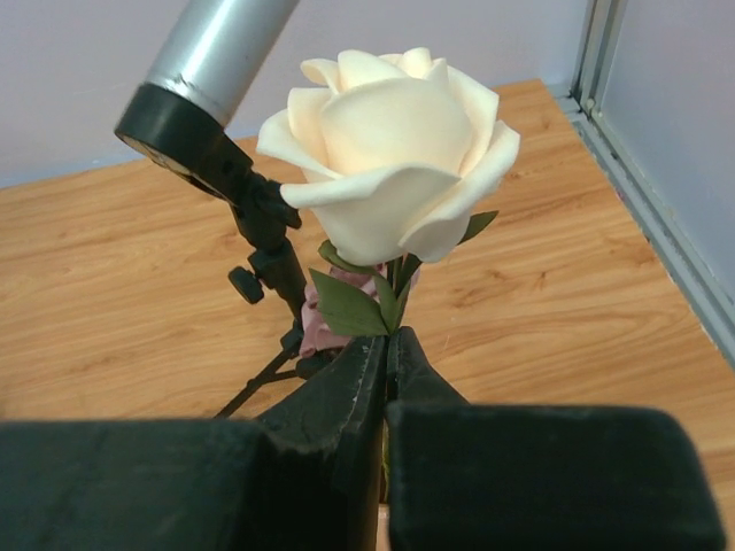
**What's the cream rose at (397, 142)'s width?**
4.1 cm

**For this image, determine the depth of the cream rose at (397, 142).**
8.6 cm

